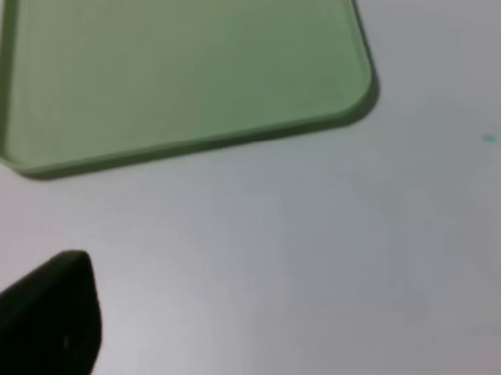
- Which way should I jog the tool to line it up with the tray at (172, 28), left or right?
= left
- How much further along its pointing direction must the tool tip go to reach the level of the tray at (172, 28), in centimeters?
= 36.6
